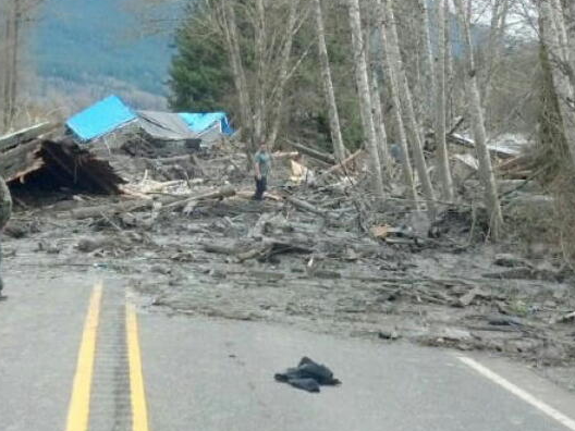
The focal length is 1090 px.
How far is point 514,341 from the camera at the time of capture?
1173 cm

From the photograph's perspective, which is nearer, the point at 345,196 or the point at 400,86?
the point at 400,86

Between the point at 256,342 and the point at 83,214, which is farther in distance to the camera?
the point at 83,214

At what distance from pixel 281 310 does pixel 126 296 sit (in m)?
2.16

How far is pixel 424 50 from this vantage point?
3136 centimetres

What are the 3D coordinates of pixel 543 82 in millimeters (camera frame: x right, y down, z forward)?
(5461, -2857, 23675)

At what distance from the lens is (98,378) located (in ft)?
28.9

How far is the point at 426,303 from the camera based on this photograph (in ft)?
46.8

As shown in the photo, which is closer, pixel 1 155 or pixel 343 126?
pixel 1 155

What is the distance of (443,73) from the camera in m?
28.5

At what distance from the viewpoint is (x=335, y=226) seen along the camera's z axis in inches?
952

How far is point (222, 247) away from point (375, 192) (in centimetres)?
889

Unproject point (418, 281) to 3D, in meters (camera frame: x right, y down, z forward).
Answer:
(1.87, 0.94, 15.90)

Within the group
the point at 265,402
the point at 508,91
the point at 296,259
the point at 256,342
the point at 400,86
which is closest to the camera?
the point at 265,402

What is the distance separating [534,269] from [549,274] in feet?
1.48

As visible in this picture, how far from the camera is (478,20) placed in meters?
38.2

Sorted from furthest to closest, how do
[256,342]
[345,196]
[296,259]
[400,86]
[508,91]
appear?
[508,91], [345,196], [400,86], [296,259], [256,342]

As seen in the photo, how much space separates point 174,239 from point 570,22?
9252mm

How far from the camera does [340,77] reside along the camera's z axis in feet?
165

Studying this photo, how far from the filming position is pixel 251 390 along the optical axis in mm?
8682

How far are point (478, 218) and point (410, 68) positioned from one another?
21399mm

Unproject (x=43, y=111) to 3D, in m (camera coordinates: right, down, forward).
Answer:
(-14.23, -6.05, 62.77)

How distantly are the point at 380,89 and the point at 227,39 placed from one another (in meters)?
7.36
